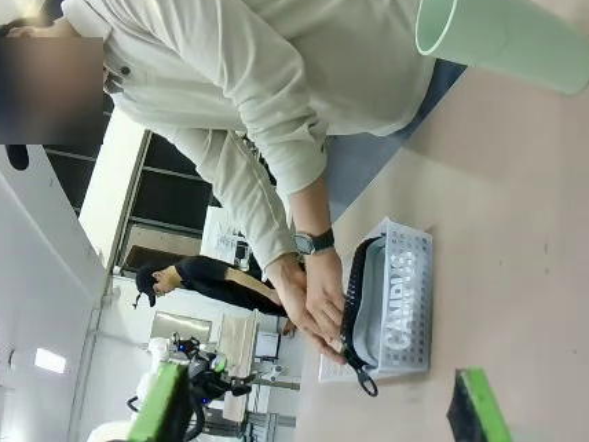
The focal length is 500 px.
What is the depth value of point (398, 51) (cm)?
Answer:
79.1cm
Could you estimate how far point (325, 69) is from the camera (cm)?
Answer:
79.5cm
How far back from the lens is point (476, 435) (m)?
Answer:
0.107m
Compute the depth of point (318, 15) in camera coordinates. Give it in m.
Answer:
0.742m
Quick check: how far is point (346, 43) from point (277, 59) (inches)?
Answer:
5.7in
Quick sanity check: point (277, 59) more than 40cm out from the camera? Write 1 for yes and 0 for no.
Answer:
1
